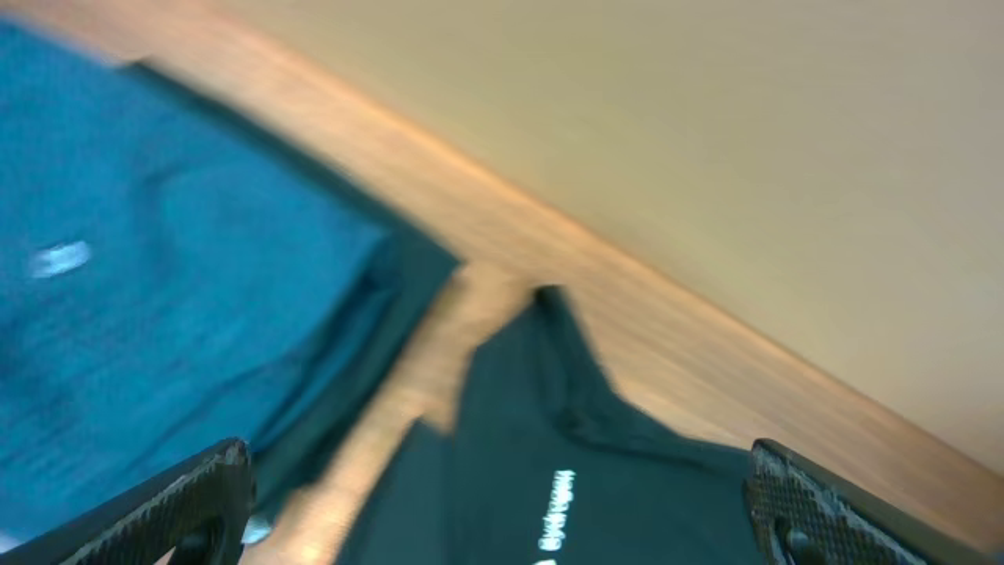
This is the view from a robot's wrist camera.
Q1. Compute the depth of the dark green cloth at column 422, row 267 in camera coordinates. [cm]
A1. About 39.5 cm

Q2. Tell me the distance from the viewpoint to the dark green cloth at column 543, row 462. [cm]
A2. About 43.1 cm

